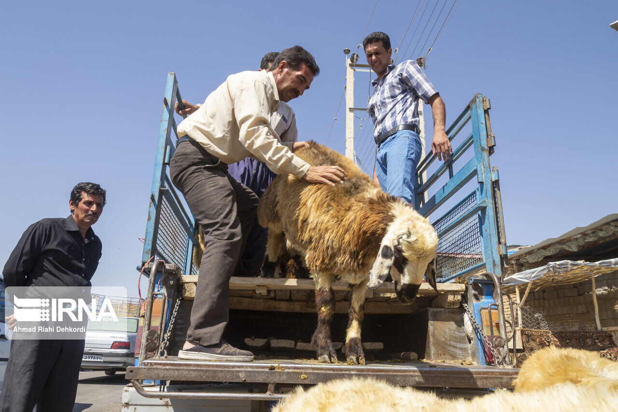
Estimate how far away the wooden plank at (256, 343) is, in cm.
402.7
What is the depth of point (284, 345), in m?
3.990
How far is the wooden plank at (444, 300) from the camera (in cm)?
351.0
